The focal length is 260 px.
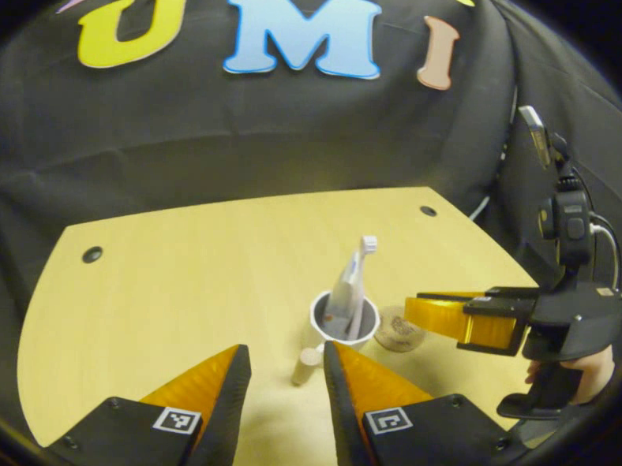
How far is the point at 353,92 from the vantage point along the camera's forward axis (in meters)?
0.666

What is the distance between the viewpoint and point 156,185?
659mm

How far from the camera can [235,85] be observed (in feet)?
1.881

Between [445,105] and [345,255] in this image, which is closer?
[345,255]

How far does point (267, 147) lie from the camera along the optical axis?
28.03 inches

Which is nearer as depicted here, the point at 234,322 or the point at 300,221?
the point at 234,322

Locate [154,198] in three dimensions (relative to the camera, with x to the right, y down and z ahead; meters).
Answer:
(-0.489, -0.130, 0.679)

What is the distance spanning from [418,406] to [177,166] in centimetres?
79.1

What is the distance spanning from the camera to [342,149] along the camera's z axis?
0.780m

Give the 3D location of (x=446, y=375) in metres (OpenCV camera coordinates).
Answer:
(0.211, 0.238, 0.282)

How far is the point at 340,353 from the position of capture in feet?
0.417

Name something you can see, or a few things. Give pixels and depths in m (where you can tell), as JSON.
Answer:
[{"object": "coaster", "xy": [399, 329]}, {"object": "slim plastic toothbrush", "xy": [368, 245]}, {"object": "cup", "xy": [343, 326]}, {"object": "desk", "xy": [194, 268], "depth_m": 0.422}]

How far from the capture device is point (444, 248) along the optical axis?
56.6 centimetres

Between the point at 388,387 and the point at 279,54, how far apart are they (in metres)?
0.816

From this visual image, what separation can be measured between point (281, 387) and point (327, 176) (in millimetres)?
719

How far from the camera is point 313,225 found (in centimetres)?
58.8

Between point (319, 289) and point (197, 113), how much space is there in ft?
2.022
